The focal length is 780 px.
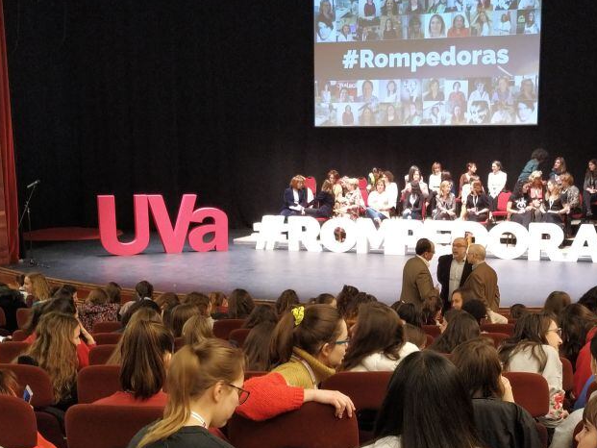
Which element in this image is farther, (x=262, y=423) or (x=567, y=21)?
(x=567, y=21)

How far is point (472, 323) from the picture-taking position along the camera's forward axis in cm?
387

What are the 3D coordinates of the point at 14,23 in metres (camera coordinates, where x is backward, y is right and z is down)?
(-13.85, -4.67, -3.30)

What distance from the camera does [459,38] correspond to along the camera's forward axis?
13528 millimetres

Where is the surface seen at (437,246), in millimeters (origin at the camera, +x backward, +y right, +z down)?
(-11683, 2102, 339)

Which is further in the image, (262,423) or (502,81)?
(502,81)

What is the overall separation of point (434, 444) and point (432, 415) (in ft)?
0.25

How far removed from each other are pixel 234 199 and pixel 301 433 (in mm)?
13736

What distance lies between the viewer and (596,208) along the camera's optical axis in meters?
12.9

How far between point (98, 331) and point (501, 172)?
30.8ft

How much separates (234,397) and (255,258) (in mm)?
9284

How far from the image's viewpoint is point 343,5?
14422 millimetres

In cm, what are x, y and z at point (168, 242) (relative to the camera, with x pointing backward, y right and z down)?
(-1243, -200, 31)

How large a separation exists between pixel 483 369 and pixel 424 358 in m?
0.67

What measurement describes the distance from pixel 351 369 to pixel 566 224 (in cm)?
980

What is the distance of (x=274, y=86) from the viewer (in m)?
15.8

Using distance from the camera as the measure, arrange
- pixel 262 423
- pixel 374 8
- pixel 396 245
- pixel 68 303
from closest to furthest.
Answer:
pixel 262 423, pixel 68 303, pixel 396 245, pixel 374 8

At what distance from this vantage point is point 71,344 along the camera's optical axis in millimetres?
4079

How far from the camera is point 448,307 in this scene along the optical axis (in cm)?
750

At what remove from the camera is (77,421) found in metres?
2.81

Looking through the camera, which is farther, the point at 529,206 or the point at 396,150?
the point at 396,150

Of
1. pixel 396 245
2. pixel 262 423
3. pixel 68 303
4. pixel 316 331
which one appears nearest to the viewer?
pixel 262 423

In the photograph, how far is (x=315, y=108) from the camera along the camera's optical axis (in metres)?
14.9
